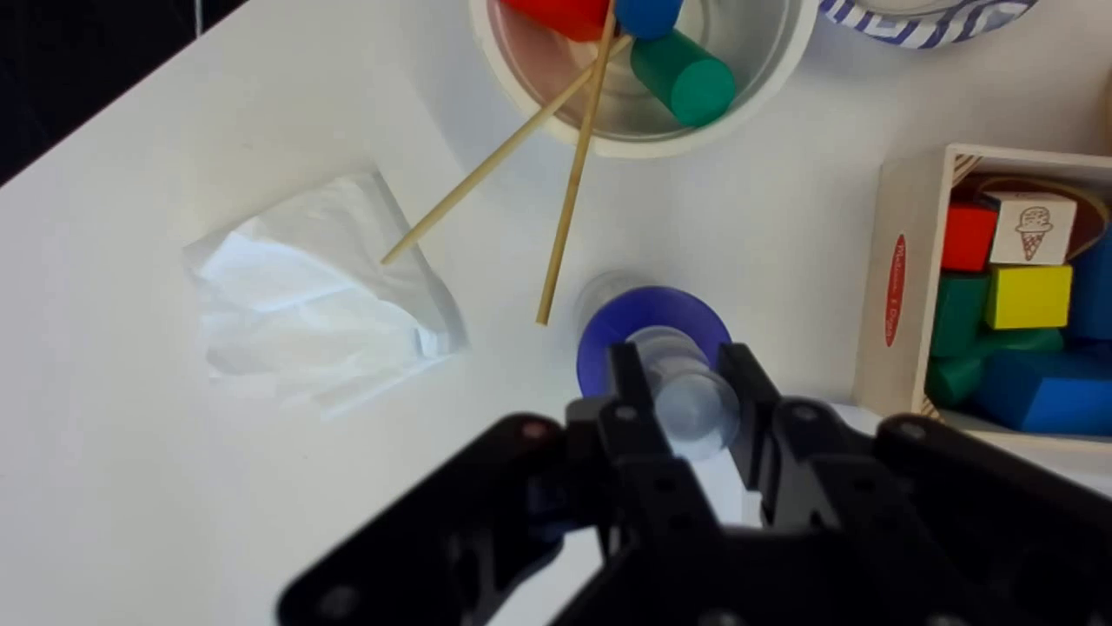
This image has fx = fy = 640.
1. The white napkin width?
5.2 inches.
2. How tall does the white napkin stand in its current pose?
1.2 inches.
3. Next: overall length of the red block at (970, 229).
1.3 inches.
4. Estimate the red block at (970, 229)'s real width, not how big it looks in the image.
0.9 inches.
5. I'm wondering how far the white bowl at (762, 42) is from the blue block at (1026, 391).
8.5 inches.
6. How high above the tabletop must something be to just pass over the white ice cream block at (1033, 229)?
2.4 inches.
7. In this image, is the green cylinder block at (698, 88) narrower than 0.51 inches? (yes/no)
No.
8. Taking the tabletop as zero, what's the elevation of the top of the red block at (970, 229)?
2.1 inches.
